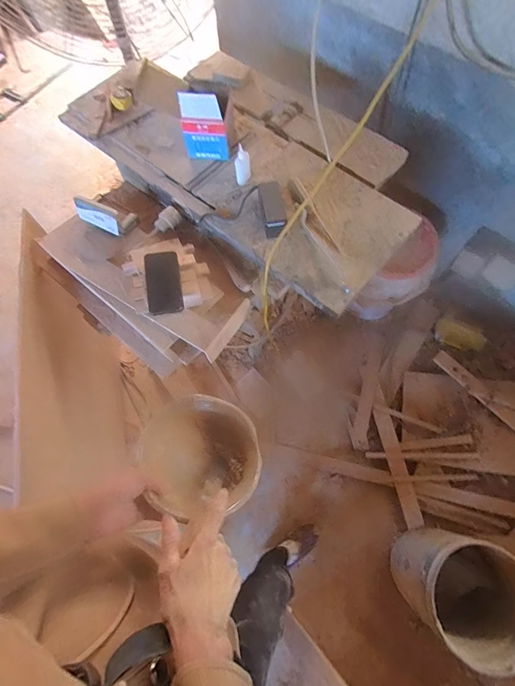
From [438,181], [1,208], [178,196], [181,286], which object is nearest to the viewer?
[181,286]

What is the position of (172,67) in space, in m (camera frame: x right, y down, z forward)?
(-0.289, -0.944, 1.196)

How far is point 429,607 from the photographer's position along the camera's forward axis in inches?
35.06

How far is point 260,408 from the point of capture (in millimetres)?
1353

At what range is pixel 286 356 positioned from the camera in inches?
55.27

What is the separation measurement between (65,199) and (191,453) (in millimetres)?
1753

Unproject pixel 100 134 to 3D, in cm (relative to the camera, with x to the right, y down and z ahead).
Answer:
(-43.0, -57.1, 95.8)

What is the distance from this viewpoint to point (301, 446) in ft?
4.14

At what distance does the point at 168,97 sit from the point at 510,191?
1.06 meters

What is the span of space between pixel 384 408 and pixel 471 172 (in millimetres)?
849

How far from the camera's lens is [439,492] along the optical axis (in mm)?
1241

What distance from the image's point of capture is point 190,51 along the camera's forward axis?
1.17 meters

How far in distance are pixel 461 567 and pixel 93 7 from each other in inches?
78.12

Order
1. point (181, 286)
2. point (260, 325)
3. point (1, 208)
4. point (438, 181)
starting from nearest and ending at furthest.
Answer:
1. point (181, 286)
2. point (260, 325)
3. point (438, 181)
4. point (1, 208)

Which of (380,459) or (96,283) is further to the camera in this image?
(380,459)

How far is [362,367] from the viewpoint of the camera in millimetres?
1347

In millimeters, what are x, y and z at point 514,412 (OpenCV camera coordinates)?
(942, 256, 1231)

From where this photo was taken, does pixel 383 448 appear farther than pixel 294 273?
Yes

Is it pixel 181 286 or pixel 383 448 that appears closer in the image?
pixel 181 286

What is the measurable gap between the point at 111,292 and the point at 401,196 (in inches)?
42.88

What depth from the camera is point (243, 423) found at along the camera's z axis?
55.7 cm

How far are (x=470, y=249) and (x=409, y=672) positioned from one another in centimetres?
145.7

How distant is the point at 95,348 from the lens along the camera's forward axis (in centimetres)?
139.2
